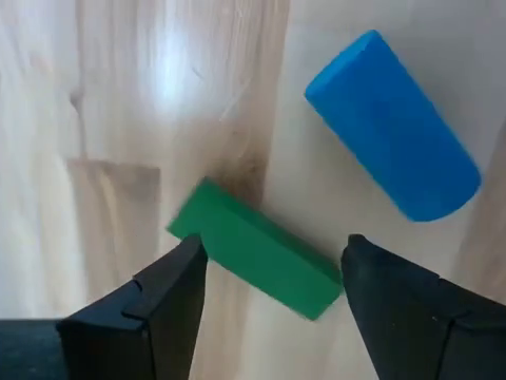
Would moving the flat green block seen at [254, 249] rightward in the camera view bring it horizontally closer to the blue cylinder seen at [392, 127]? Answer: yes
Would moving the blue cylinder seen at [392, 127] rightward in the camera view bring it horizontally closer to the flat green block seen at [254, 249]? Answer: no
